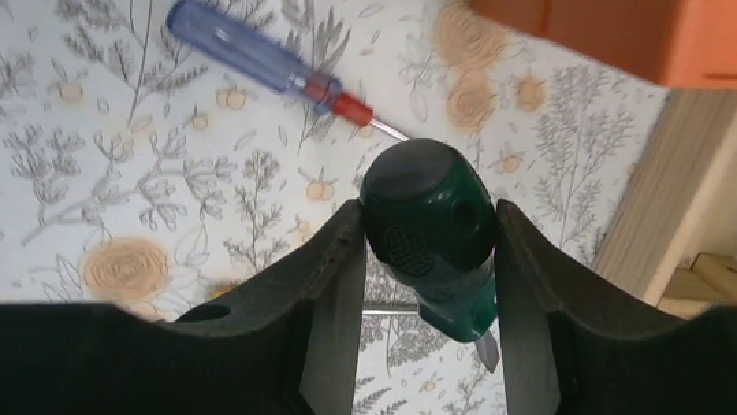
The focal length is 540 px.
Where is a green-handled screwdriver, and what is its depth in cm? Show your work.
Position in the image: (419, 207)
Edge pixels: (393, 276), (491, 203)
Apparent span = √((491 − 393)² + (276 − 203)²) = 122 px
Actual span ≈ 3.1 cm
Depth = focal length × actual span / apparent span = 540 × 3.1 / 122 = 13.7 cm
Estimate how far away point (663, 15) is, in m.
0.16
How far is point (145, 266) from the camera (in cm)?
27.8
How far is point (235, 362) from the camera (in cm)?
5.0
